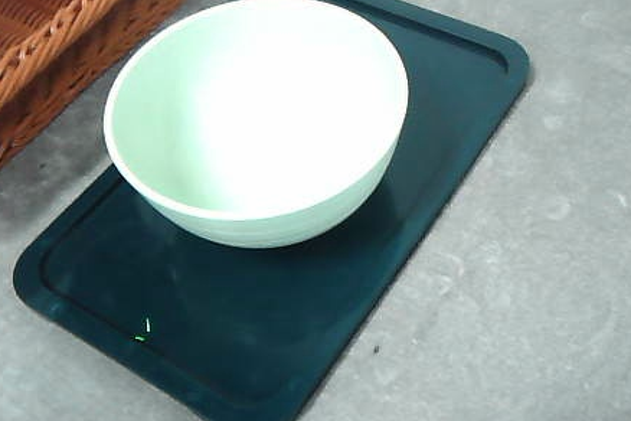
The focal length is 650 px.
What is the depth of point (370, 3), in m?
0.40
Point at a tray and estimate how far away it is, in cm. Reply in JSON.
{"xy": [283, 325], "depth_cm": 29.9}
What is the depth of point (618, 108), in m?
0.35
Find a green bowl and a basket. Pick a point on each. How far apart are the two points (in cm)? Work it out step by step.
Green bowl: pixel (255, 117), depth ~ 33.8 cm
Basket: pixel (22, 94), depth ~ 33.7 cm
Difference in the image plane ~ 12.0 cm
Depth difference = 33.8 - 33.7 = 0.1 cm
Total distance = sqrt(difference in the image plane**2 + depth difference**2) = sqrt(12.0**2 + 0.1**2) = 12.0 cm
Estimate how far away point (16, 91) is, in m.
0.31
